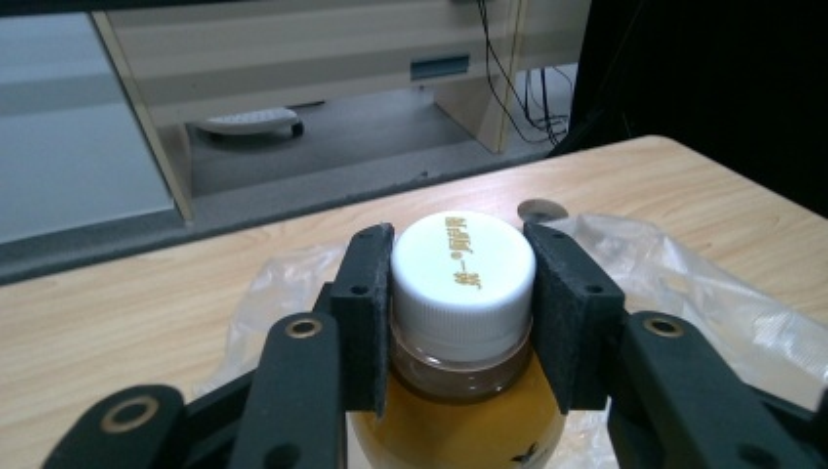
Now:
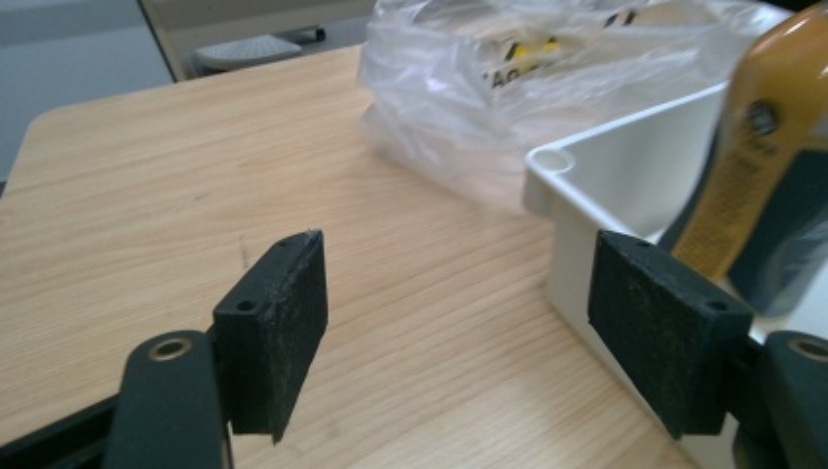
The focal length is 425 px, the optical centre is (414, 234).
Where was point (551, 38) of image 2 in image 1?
hidden
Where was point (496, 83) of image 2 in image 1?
hidden
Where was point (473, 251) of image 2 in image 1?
out of view
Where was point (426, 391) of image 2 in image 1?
out of view
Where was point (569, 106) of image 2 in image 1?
out of view
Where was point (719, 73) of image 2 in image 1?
out of view
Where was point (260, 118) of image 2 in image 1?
[124, 365]
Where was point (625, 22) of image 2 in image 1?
hidden
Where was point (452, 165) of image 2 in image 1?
out of view
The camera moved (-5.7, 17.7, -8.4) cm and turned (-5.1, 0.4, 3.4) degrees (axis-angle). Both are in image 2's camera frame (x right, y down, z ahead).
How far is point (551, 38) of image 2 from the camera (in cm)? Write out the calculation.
Same point in image 1: hidden, so can't triangulate
Depth by eye ≈ 35.2 cm
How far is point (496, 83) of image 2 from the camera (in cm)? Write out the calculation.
Same point in image 1: hidden, so can't triangulate
Depth by eye ≈ 35.1 cm
